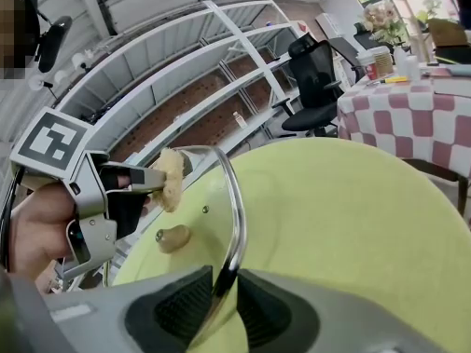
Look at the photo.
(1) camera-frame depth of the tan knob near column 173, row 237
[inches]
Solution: 8.3 in.
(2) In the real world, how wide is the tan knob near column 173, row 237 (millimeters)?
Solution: 38 mm.
